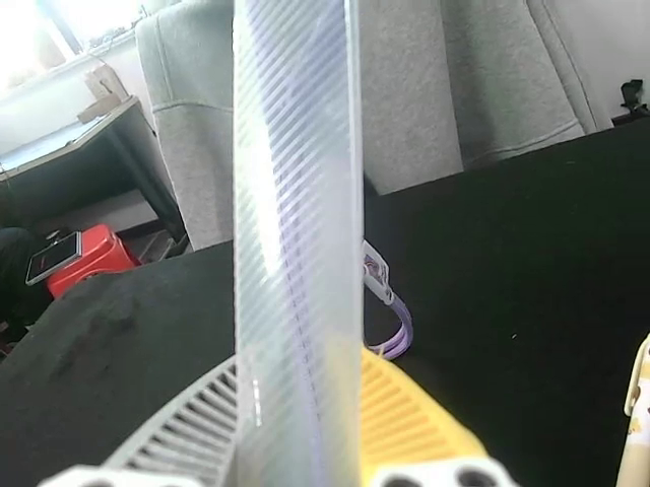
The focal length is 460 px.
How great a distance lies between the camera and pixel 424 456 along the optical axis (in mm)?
114

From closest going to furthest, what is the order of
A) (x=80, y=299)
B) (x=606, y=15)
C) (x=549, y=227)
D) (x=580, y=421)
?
(x=580, y=421), (x=549, y=227), (x=80, y=299), (x=606, y=15)

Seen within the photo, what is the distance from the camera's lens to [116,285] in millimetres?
545

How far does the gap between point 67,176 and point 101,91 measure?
1.450 ft

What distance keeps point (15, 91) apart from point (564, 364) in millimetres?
2697

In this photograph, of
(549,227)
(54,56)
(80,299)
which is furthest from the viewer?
(54,56)

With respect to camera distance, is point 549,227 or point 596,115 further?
point 596,115

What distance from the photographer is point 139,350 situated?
0.422 m

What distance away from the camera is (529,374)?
26.2 cm

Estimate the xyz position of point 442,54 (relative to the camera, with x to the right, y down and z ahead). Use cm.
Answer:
(15.1, -21.8, 54.6)

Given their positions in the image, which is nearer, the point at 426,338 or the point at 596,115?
the point at 426,338

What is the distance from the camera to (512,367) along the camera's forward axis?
0.886 feet

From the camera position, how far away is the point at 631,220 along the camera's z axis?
1.089 ft

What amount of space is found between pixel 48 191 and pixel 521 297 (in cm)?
241.9

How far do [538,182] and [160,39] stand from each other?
1.390ft

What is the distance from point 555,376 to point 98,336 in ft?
1.346

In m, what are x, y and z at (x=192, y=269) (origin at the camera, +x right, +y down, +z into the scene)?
(-0.134, 0.033, 0.513)

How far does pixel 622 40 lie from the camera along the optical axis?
1391 millimetres

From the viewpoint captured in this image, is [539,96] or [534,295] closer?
[534,295]

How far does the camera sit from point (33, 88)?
225.1 centimetres

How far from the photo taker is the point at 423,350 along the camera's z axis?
304 millimetres

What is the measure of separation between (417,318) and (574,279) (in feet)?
0.344

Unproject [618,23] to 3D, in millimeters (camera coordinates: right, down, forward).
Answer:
(909, -645, 1373)
